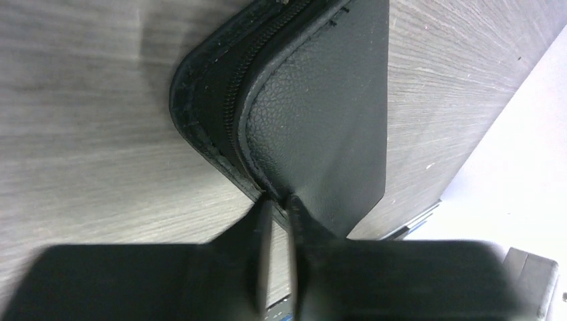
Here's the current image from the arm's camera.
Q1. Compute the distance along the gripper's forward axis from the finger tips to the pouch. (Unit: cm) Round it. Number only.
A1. 1

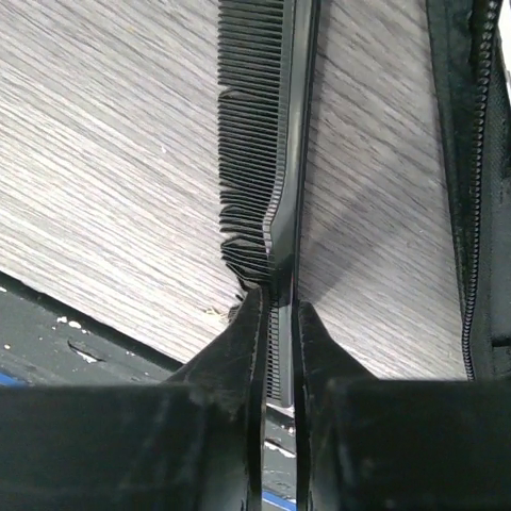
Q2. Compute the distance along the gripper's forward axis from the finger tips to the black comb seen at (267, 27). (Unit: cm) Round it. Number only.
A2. 2

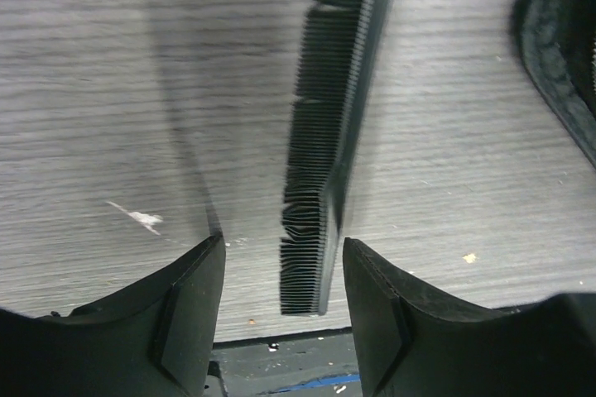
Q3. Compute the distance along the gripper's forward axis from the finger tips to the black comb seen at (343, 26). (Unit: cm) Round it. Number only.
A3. 2

